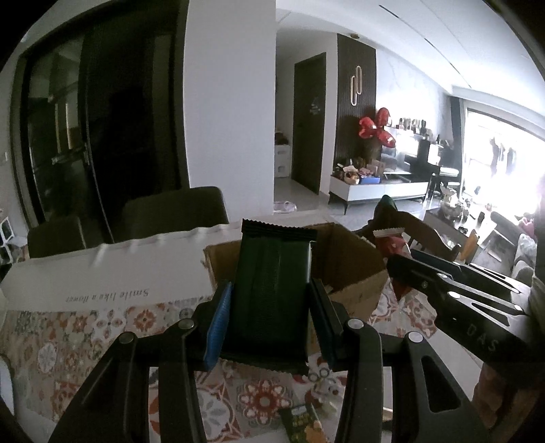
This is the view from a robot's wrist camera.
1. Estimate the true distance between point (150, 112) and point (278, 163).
Best guess: 2653 millimeters.
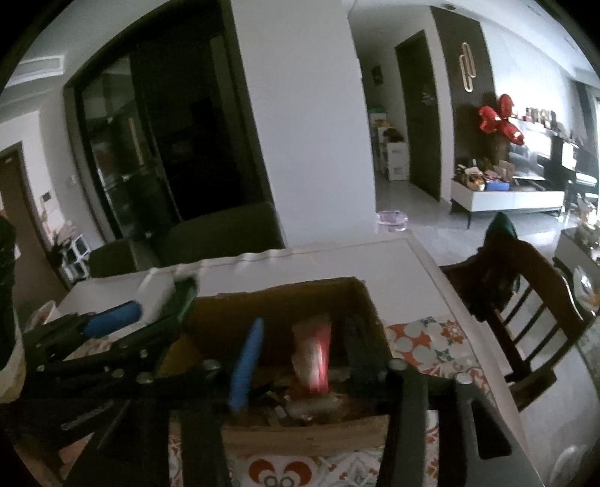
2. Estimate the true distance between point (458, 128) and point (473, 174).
Best guess: 505 millimeters.
